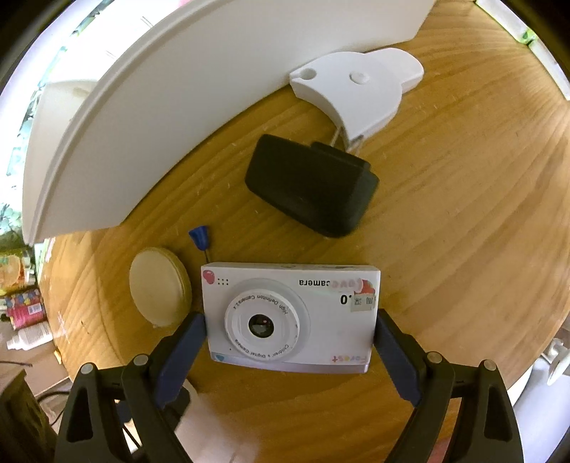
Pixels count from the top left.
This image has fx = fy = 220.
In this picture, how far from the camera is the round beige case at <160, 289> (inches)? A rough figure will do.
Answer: ~5 in.
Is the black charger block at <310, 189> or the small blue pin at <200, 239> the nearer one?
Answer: The black charger block.
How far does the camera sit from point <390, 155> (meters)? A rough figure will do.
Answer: ~0.11 m.
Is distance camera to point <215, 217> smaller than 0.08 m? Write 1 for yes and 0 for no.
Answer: 0
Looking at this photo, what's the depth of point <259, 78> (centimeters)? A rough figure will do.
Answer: ~9 cm.
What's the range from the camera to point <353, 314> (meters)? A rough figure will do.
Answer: ~0.10 m.
